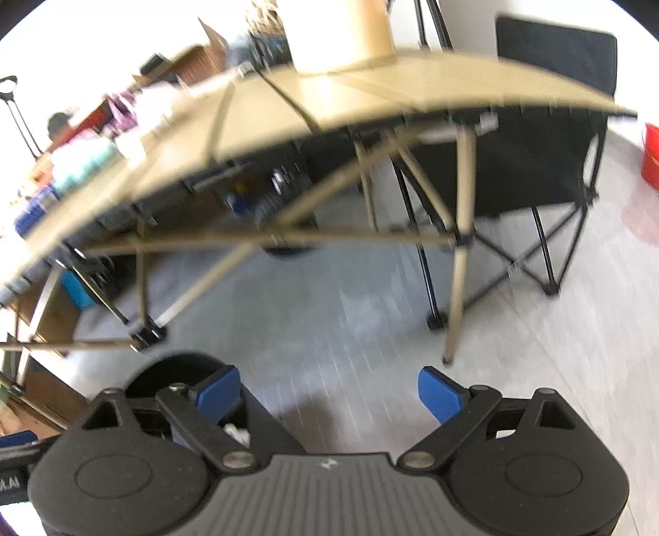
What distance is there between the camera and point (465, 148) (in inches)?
9.86

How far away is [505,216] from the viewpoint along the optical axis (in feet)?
2.599

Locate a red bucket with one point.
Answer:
[651,157]

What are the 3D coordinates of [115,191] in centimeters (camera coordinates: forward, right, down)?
(15.3, -13.8, -6.8)

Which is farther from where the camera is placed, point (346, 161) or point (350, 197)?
point (350, 197)

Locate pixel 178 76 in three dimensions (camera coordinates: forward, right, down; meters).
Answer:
(0.560, -0.390, -0.566)

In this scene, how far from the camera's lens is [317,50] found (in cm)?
28.5

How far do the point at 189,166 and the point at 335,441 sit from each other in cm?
49.3

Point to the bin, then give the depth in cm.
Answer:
(173,371), 36.3 cm

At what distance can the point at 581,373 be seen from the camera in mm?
452

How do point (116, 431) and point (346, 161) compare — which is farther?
point (346, 161)

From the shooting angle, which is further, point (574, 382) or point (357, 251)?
point (357, 251)

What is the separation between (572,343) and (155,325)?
0.749 m

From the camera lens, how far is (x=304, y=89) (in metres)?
0.224

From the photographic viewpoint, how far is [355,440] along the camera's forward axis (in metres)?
0.495

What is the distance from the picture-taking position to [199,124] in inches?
8.83

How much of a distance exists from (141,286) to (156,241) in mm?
159

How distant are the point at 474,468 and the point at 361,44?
404mm

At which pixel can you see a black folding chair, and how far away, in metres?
[548,136], 0.413 metres

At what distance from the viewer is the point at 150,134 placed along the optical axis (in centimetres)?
24.9
